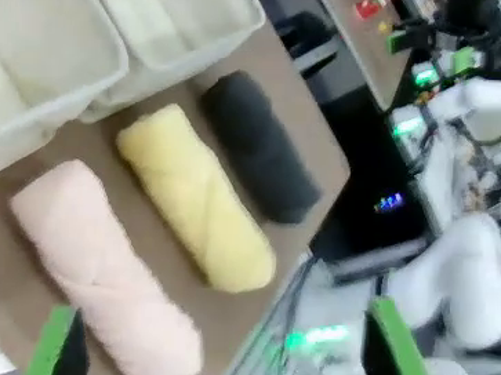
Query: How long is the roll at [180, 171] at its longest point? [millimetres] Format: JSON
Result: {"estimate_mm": 220}
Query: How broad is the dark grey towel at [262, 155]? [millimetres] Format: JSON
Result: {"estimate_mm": 86}
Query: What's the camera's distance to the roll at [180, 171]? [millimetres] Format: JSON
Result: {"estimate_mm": 510}
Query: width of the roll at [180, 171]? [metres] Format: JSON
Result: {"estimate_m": 0.079}
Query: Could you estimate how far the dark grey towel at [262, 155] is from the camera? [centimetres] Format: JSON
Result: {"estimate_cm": 65.2}
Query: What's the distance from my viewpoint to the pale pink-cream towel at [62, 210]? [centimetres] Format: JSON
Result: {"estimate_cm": 38.4}
